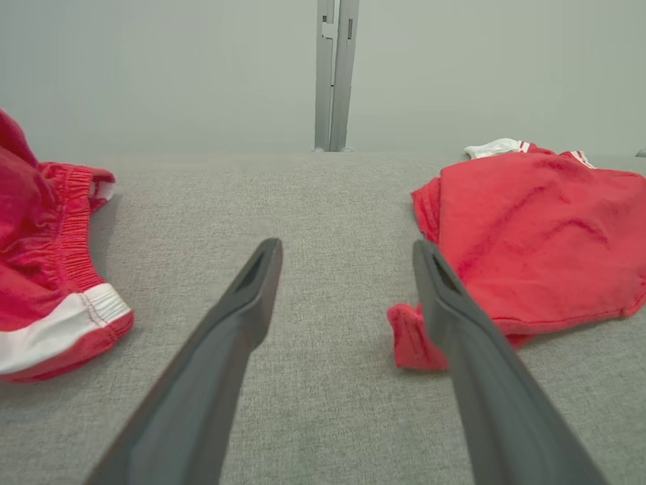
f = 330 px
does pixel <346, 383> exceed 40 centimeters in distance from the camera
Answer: No
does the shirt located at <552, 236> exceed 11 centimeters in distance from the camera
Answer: Yes
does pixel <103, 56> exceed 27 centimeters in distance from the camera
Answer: Yes
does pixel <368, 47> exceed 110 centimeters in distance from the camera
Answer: No
